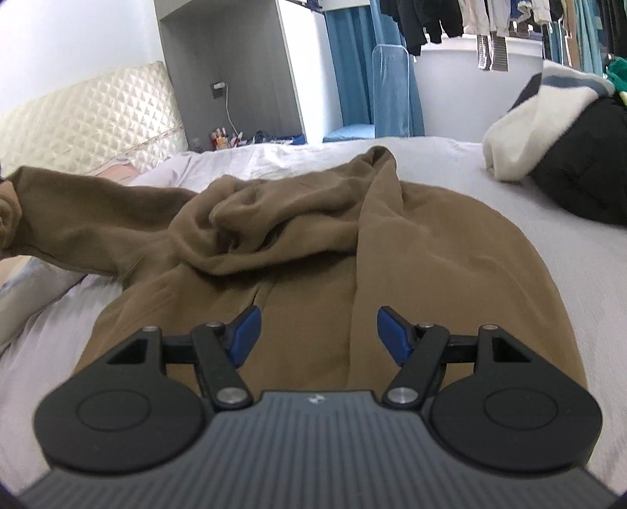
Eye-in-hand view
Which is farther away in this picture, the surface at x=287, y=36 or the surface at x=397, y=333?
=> The surface at x=287, y=36.
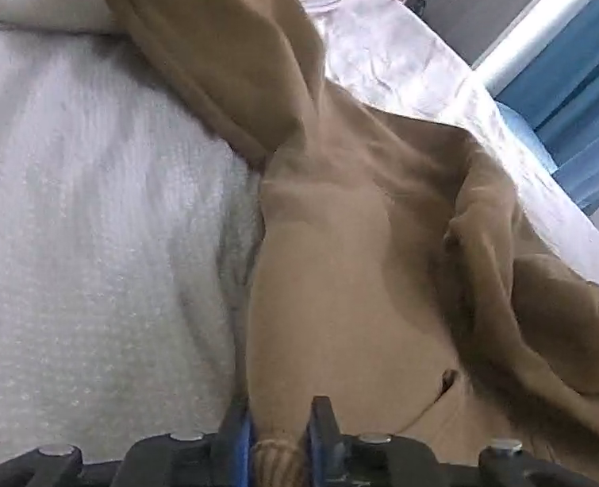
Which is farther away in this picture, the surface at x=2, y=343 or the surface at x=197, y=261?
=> The surface at x=197, y=261.
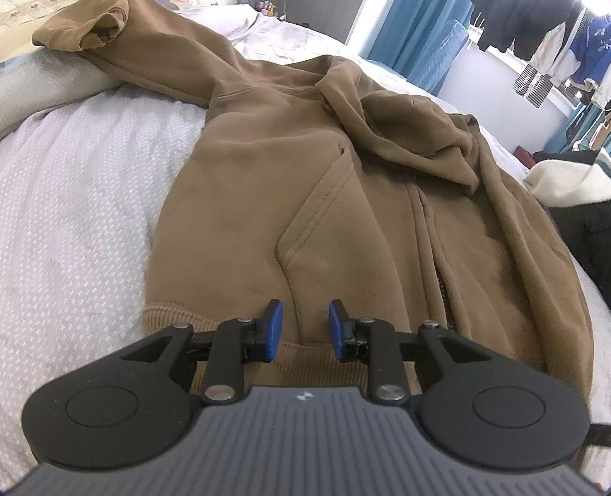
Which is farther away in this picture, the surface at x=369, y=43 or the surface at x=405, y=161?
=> The surface at x=369, y=43.
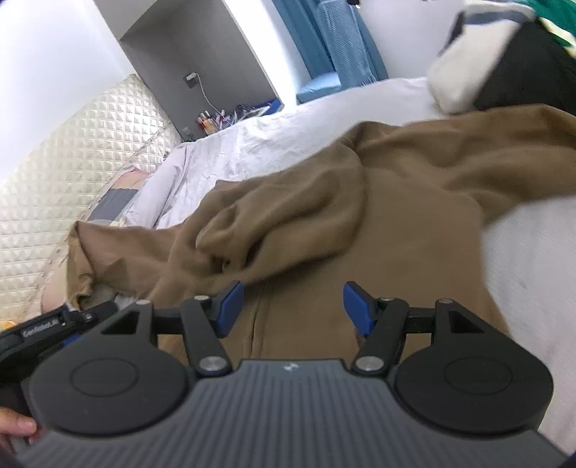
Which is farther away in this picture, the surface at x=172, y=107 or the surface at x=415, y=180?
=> The surface at x=172, y=107.
